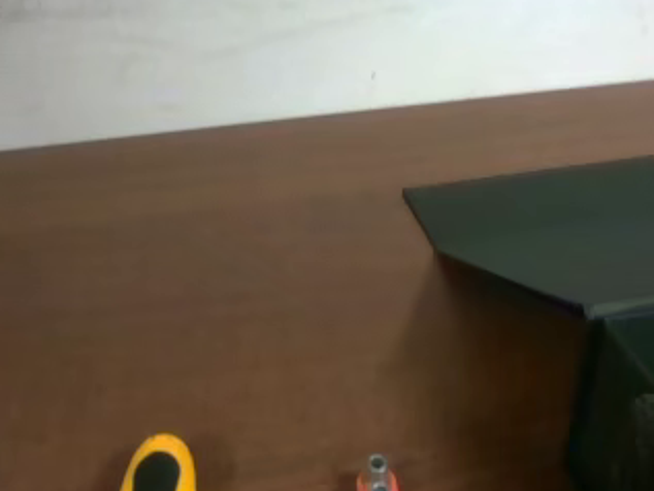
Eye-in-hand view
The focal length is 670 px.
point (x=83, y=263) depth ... 0.43 m.
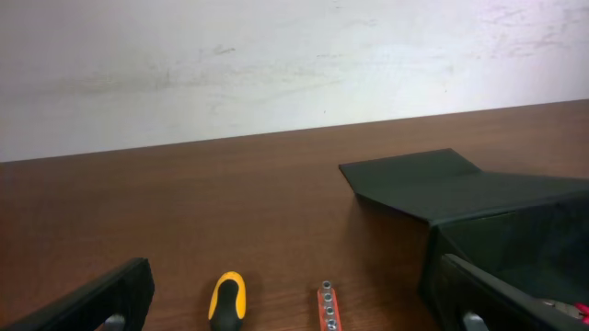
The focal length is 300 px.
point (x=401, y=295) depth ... 0.28 m.
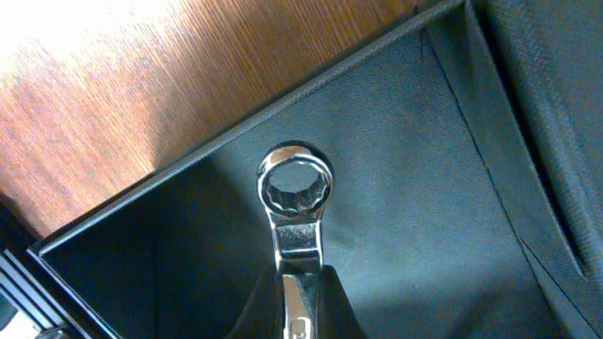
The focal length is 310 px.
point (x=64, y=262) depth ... 0.14 m.
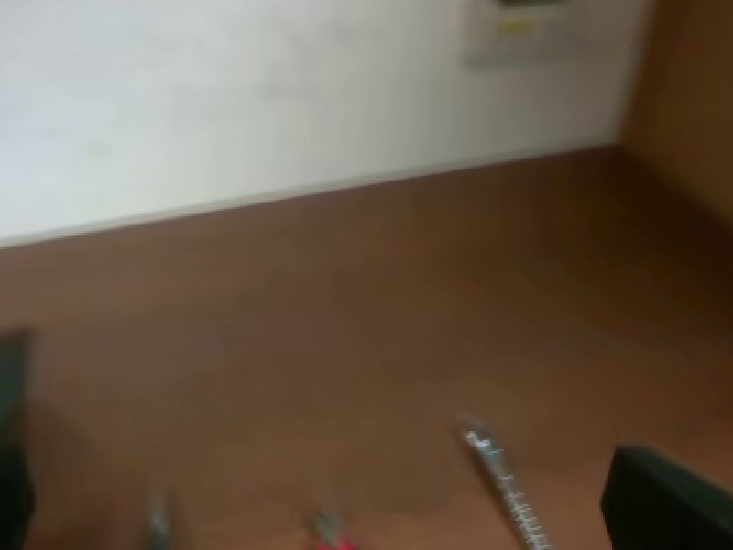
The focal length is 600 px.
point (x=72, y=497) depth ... 0.41 m.
